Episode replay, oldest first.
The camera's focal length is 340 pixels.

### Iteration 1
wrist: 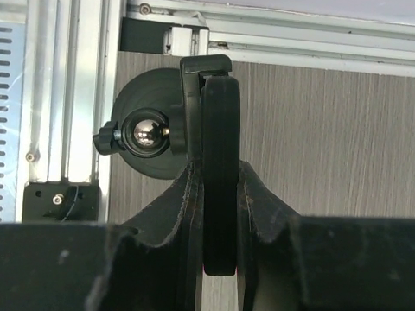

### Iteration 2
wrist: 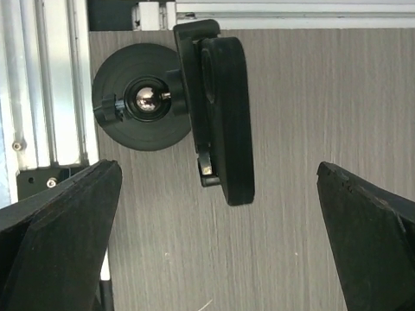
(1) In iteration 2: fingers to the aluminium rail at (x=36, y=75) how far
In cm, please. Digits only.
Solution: 27.4
